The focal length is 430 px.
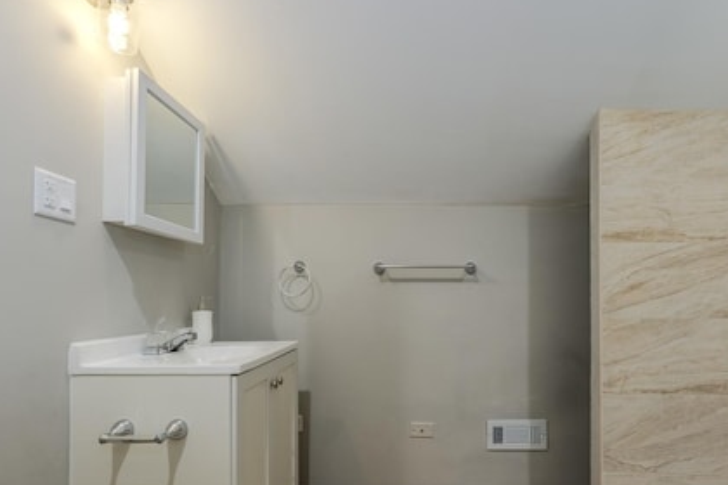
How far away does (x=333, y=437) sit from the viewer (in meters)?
2.03

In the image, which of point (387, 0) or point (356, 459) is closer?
point (387, 0)

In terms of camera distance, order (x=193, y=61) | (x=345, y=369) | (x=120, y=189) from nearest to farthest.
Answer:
(x=120, y=189) → (x=193, y=61) → (x=345, y=369)

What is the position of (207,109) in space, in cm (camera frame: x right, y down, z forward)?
(-61, -51, 186)

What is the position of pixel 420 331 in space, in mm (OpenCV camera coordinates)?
(293, 454, 2067)

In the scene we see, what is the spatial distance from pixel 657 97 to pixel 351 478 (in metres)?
2.13

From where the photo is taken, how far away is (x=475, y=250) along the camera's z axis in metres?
2.09

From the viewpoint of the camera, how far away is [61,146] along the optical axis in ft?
4.22

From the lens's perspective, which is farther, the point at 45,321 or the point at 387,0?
the point at 387,0

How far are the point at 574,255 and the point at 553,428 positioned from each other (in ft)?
2.82

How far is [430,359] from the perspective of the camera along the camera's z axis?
2043mm

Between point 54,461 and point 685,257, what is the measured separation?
2119 millimetres

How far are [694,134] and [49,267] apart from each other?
2144mm

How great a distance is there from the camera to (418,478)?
76.9 inches

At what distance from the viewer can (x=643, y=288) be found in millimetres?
1502

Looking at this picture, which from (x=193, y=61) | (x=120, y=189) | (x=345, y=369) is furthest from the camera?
(x=345, y=369)

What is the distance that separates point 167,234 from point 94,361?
48cm

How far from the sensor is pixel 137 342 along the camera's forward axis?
149 centimetres

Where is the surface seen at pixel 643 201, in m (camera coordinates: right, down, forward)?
(1.07, -0.15, 1.55)

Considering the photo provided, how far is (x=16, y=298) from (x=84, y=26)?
31.8 inches

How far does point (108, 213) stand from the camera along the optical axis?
4.61ft

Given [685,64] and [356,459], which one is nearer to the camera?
[685,64]

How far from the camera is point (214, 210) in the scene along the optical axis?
220cm
